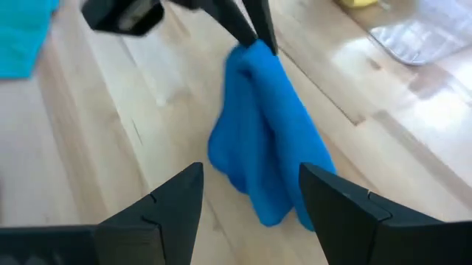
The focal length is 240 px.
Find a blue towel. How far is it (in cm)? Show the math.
Position in the image: (264, 138)
Endpoints: (225, 74), (308, 229)
Apparent span = sqrt((308 - 225)^2 + (229 - 74)^2) = 176 px
True span ≈ 13.4 cm
Distance from the camera = focal length * true span / apparent span = 240 * 13.4 / 176 = 18.3 cm
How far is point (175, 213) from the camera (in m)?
0.065
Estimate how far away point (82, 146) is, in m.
0.269
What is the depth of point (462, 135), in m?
0.250
